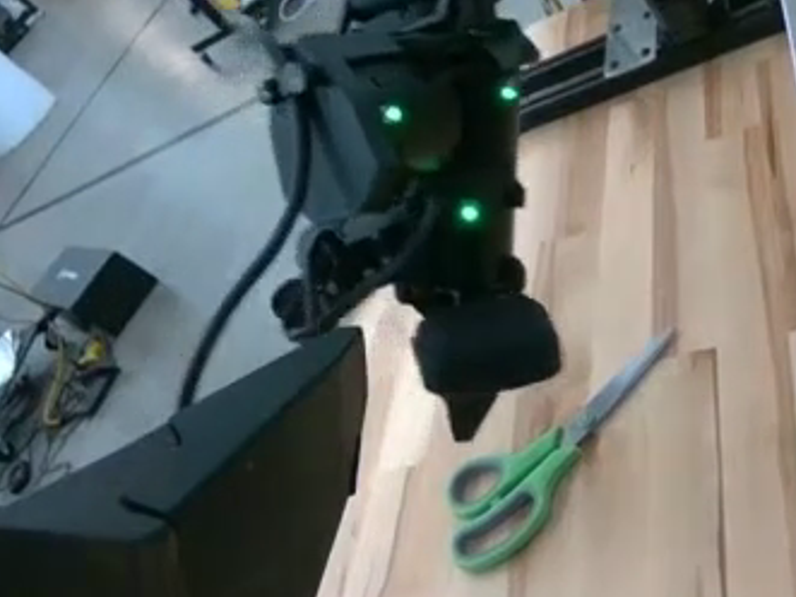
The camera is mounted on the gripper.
With respect to the fingers, the green handle seen at (496,533) is located on the left.
The forward offset of the green handle seen at (496,533) from the gripper's fingertips along the gripper's axis is 0.286 meters.
